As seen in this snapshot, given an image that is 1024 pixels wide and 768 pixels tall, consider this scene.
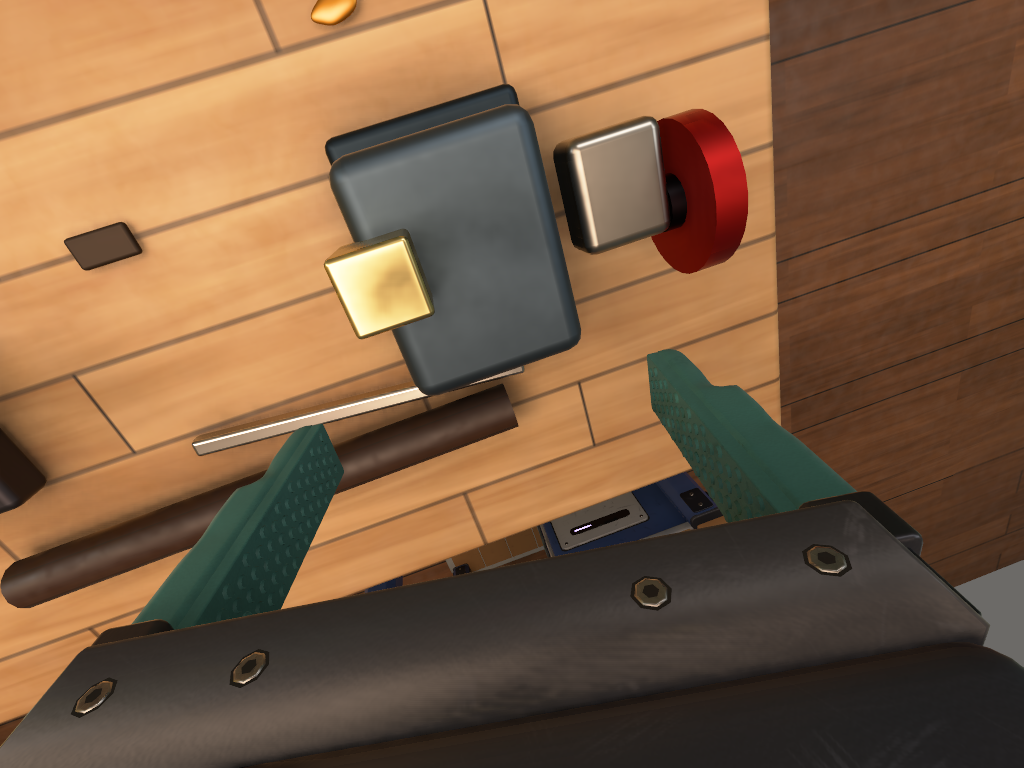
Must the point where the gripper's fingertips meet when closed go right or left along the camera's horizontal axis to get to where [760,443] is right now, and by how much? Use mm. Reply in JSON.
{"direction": "right", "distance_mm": 58}

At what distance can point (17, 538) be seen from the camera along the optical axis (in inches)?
16.60

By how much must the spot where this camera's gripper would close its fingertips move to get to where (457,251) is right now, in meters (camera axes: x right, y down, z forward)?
(-0.022, -0.081, 0.098)

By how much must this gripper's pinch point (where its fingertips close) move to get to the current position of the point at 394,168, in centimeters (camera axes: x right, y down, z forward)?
(-5.0, -11.6, 7.7)

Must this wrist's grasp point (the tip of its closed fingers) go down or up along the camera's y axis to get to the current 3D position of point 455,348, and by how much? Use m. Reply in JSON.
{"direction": "up", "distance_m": 0.031}

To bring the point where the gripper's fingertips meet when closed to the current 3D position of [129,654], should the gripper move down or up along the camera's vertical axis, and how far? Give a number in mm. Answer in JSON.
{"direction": "down", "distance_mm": 27}

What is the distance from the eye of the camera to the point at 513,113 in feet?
0.760

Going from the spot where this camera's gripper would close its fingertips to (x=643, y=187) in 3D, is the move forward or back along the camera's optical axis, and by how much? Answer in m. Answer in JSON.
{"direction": "forward", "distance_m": 0.133}

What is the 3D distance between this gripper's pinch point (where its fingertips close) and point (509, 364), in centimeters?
13.3

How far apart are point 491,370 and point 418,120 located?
182 mm

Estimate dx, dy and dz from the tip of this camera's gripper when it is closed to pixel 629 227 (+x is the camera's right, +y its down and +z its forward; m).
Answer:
(0.081, -0.109, 0.142)

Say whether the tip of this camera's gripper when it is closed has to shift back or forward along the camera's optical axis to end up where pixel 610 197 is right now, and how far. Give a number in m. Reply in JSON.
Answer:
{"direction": "forward", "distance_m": 0.132}

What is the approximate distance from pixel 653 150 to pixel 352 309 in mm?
199

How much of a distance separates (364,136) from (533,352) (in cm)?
18.9

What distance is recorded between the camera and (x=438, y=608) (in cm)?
6.0

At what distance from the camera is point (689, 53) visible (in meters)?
0.370

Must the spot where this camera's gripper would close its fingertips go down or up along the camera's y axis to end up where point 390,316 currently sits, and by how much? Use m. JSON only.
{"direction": "up", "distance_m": 0.042}

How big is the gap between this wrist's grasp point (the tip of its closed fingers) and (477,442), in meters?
0.326

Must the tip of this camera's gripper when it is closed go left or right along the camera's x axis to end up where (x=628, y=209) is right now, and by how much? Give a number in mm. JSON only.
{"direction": "right", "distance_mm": 80}

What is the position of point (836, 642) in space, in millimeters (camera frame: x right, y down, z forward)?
(32, 26, 46)
